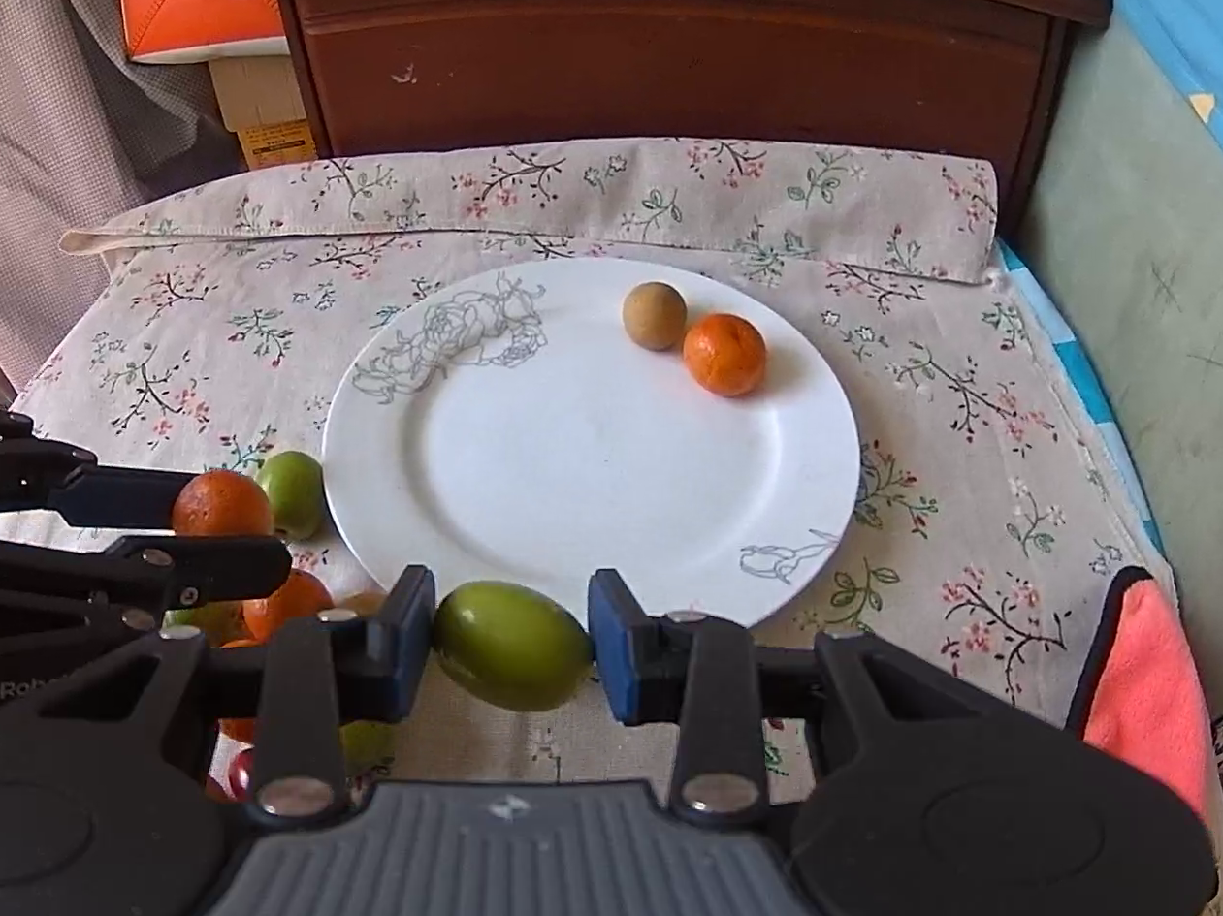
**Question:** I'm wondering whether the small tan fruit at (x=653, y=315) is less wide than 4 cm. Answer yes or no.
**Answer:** Yes.

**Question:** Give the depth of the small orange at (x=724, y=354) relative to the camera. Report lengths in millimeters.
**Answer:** Roughly 268 mm.

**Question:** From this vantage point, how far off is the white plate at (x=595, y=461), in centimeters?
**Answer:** Approximately 26.8 cm.

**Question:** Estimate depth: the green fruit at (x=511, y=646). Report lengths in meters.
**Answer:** Roughly 0.127 m.

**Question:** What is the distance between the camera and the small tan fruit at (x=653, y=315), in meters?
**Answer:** The small tan fruit at (x=653, y=315) sits about 0.293 m away.

